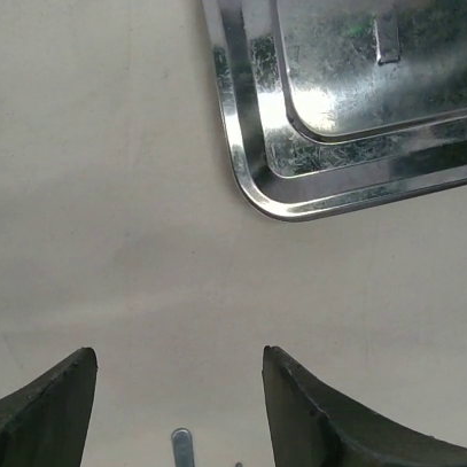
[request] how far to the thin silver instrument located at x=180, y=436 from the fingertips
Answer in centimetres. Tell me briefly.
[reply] Around 13.2 cm to the thin silver instrument located at x=180, y=436.
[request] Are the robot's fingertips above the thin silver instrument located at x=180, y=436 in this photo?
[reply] Yes.
